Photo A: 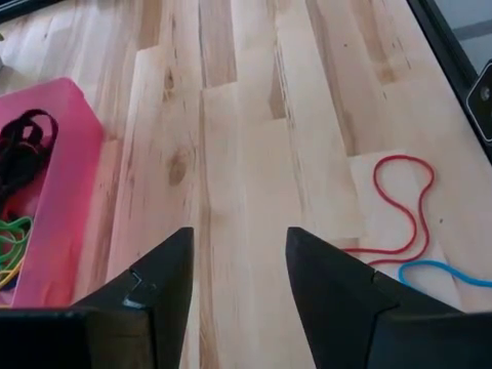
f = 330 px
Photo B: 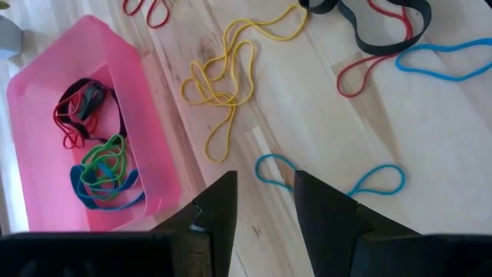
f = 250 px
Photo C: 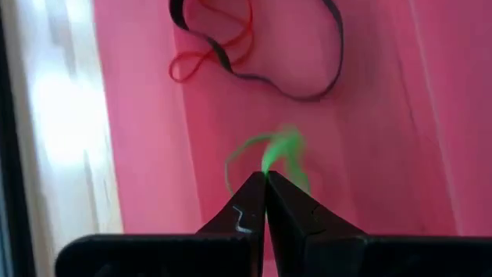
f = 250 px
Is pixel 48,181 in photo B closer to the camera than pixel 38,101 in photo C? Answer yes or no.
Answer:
no
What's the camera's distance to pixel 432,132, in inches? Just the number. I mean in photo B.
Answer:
8.7
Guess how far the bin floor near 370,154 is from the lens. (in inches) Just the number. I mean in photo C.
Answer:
6.3
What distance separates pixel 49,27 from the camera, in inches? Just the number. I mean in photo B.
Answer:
17.3
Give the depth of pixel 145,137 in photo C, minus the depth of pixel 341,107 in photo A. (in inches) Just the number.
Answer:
-3.8
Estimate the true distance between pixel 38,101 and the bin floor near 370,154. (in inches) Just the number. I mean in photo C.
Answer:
12.7
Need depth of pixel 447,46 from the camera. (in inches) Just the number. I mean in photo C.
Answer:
5.8
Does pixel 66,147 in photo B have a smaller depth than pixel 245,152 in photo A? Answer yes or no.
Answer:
no
